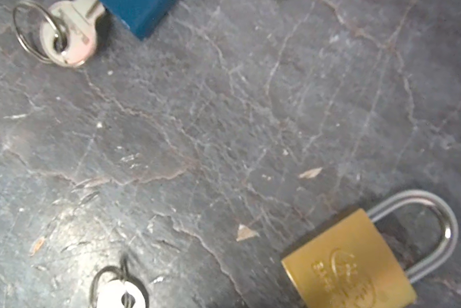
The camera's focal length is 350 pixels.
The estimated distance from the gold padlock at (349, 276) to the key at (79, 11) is 10.0 centimeters.
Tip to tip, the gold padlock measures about 4.3 centimeters.
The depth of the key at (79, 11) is 10.2 centimeters.
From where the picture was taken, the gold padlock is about 8.8 centimeters away.
